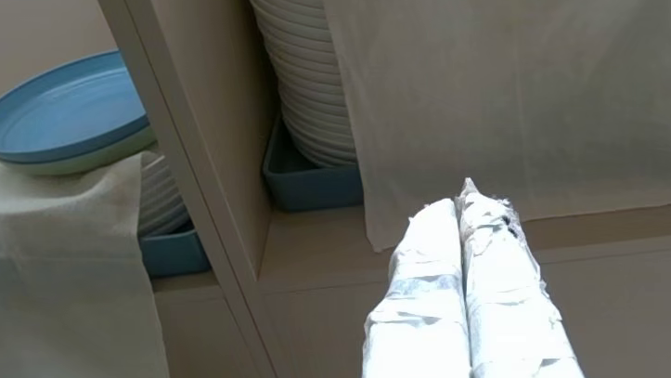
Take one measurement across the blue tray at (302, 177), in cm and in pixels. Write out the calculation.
Physical size ≈ 8.6 cm
Endpoints: (266, 154), (348, 206)
Size in pixels = √((348 − 266)² + (206 − 154)²) = 97 px
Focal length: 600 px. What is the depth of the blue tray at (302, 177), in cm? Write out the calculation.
Distance from the camera = focal length × physical size / size in pixels = 600 × 8.6 / 97 = 53.2 cm
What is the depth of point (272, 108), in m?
0.559
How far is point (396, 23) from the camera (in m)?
0.436
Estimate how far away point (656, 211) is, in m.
0.485
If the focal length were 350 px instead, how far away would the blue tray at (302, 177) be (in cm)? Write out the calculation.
Distance from the camera = focal length × physical size / size in pixels = 350 × 8.6 / 97 = 31.0 cm
